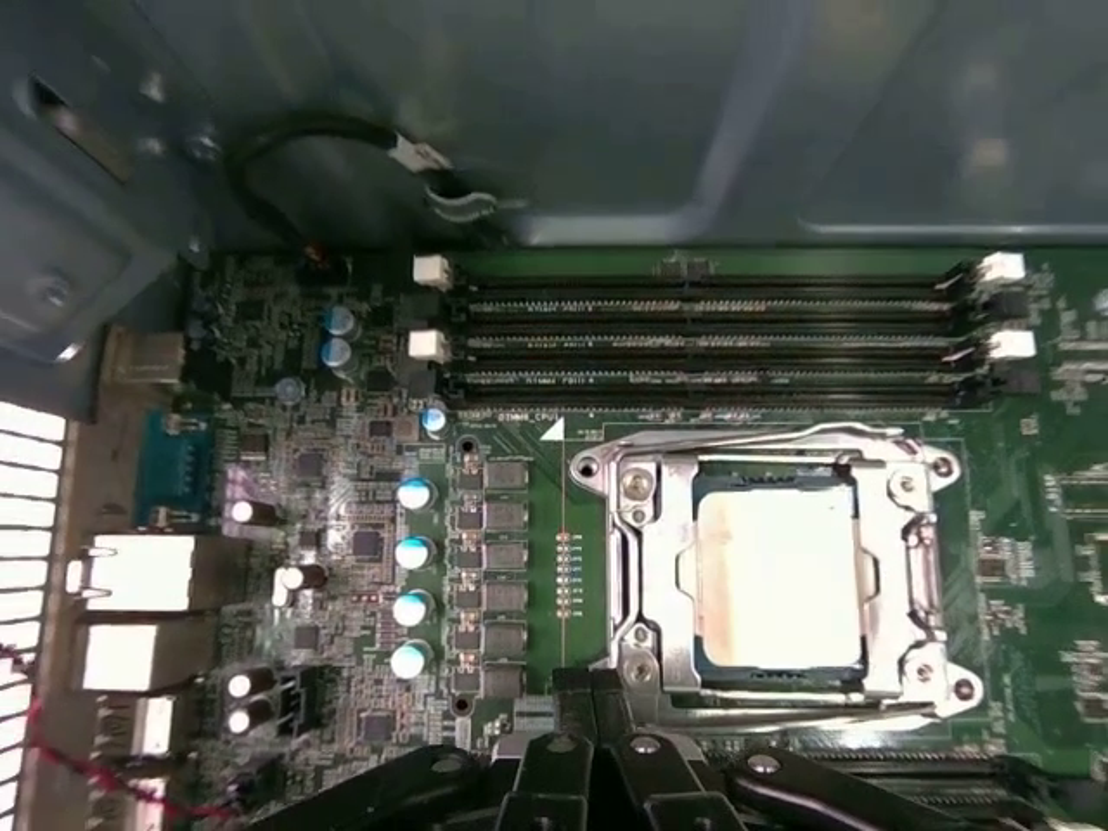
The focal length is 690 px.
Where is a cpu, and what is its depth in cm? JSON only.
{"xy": [776, 580], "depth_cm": 16.9}
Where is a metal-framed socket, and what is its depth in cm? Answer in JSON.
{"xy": [631, 570], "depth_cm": 17.3}
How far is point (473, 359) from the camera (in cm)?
18.6
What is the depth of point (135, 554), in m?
0.152
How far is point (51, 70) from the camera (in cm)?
10.9
